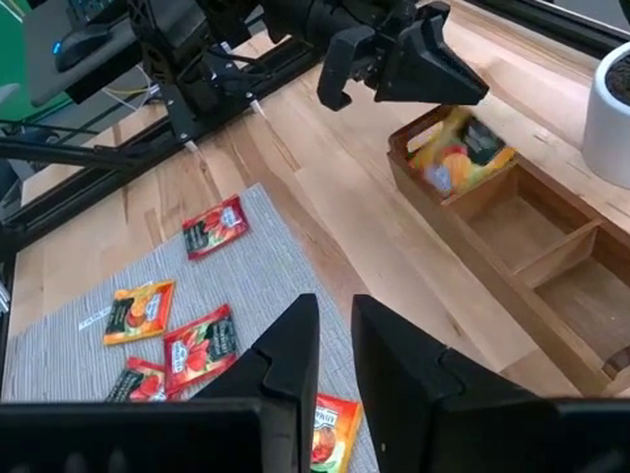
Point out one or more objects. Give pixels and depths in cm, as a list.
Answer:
- yellow sachet (458,149): 35.6 cm

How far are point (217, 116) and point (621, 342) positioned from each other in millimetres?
519

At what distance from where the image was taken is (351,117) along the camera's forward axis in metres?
0.518

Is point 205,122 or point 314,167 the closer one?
point 314,167

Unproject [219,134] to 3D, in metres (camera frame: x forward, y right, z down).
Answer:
(0.599, -0.136, -0.145)

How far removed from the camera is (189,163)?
58.3cm

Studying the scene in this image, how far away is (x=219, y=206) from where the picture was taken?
0.501 meters

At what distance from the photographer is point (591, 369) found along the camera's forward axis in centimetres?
24.3

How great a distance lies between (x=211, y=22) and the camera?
0.401m

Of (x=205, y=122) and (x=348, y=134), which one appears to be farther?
(x=205, y=122)

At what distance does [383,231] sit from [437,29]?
177mm

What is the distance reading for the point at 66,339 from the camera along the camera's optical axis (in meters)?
0.467

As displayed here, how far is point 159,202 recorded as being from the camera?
55.5cm

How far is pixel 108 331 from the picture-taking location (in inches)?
17.60

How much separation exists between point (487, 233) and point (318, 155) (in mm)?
220

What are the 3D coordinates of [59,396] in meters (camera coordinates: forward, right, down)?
(0.422, -0.263, 0.164)

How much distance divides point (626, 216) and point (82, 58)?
0.882 metres

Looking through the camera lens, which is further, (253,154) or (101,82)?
(101,82)
